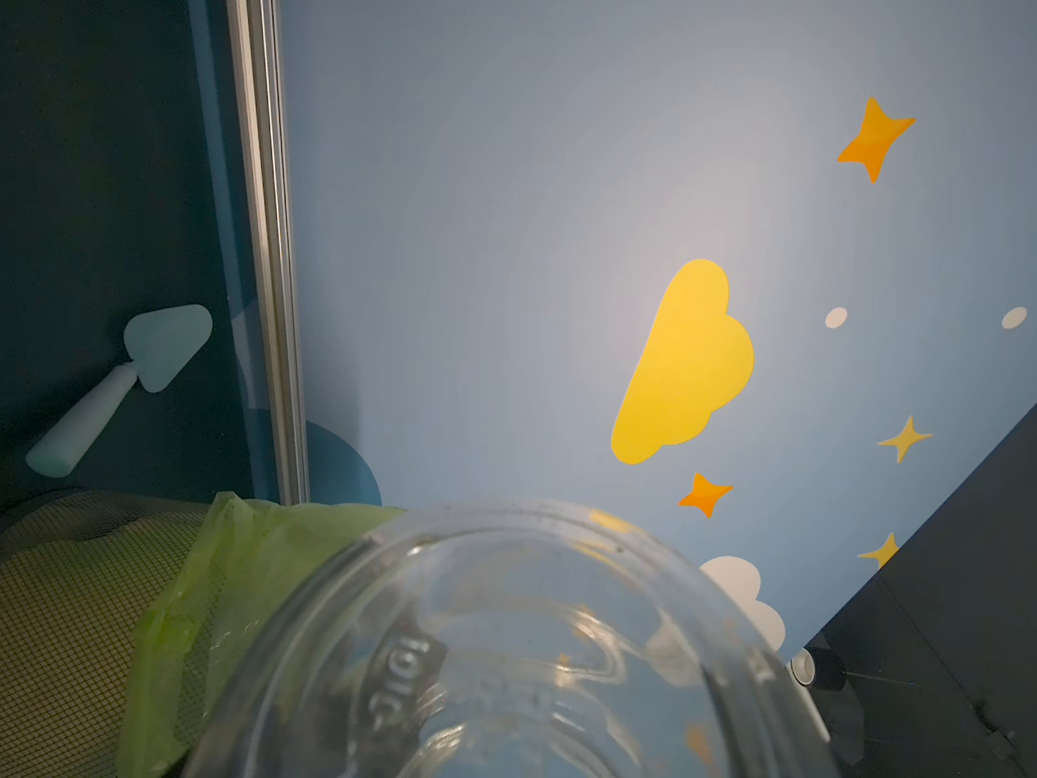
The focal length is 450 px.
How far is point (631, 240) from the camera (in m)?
0.447
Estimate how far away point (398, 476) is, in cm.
63.8
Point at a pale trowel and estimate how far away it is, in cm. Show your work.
Position in the image: (124, 382)
Edge pixels: (42, 474), (190, 305)
Apparent span = √((190 - 42)² + (474 - 305)²) = 225 px
Real span ≈ 18.6 cm
Depth = focal length × real span / apparent span = 450 × 18.6 / 225 = 37.2 cm
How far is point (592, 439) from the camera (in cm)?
58.1
